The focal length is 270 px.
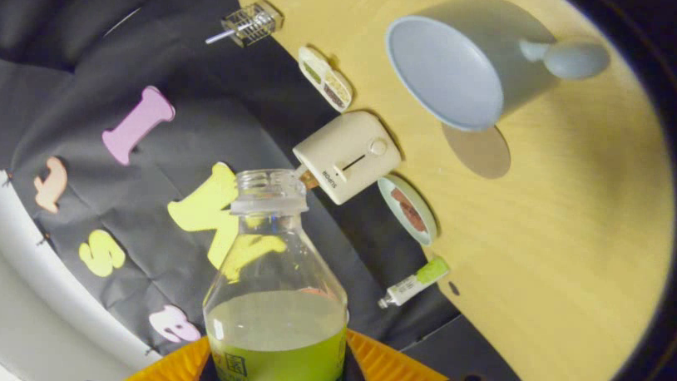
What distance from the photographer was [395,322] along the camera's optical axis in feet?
3.09

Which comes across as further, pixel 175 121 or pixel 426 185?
pixel 175 121

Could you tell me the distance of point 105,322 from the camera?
72.3 centimetres

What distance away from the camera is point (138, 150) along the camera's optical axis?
26.87 inches

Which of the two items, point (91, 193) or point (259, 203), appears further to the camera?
point (91, 193)

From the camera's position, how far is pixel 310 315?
3.37 inches

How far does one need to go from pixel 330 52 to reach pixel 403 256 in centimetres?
72.6

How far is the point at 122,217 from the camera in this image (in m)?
0.69

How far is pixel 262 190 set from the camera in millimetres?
98

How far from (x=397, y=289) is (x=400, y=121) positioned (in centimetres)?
46.4

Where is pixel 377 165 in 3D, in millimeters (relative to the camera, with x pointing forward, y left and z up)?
(459, -68, 49)

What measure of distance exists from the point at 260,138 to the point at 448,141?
0.52 meters

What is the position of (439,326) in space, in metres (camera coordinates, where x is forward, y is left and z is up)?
(0.904, -0.449, -0.604)

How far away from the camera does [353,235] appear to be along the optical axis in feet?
2.72

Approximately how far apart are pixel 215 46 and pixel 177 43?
0.449 feet

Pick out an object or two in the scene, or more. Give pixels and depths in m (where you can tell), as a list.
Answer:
- table (574,264)
- uncapped bottle (275,314): 0.082 m

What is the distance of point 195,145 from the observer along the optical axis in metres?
0.70
